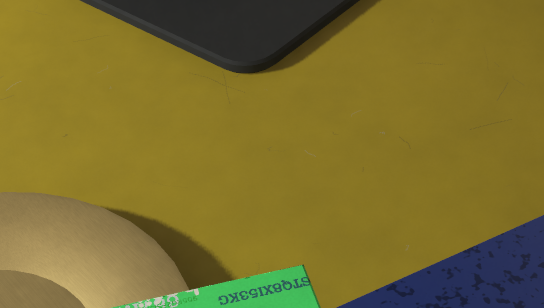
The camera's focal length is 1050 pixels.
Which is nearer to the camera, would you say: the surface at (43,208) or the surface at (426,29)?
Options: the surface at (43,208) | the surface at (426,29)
the surface at (43,208)
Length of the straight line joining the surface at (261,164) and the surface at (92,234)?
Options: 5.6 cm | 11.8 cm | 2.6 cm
11.8 cm
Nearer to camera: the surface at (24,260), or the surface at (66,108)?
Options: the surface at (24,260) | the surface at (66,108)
the surface at (24,260)
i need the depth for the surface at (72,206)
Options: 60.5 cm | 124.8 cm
60.5 cm
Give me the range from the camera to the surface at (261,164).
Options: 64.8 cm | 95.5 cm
64.8 cm
